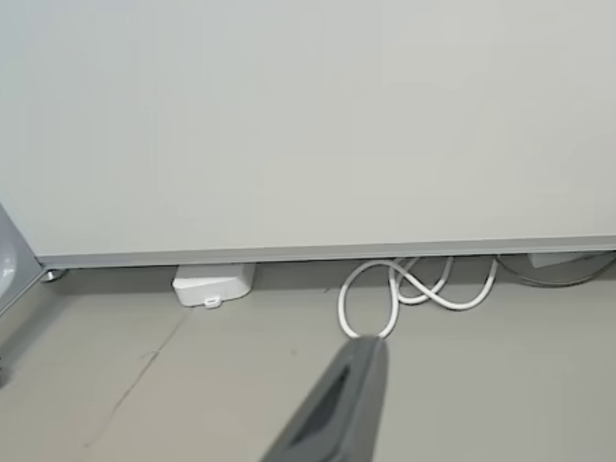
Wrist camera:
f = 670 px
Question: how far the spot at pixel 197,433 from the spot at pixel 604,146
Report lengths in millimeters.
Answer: Best guess: 520 mm.

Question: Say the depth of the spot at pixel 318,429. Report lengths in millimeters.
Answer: The spot at pixel 318,429 sits about 88 mm away.

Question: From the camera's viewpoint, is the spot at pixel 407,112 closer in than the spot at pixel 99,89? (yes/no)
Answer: yes

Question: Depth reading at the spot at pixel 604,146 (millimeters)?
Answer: I'd say 644 mm.

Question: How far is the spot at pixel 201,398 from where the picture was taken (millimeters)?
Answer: I'd estimate 790 mm.

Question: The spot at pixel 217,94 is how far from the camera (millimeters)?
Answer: It's about 766 mm away.

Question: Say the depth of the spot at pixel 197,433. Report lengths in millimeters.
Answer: Looks like 743 mm.

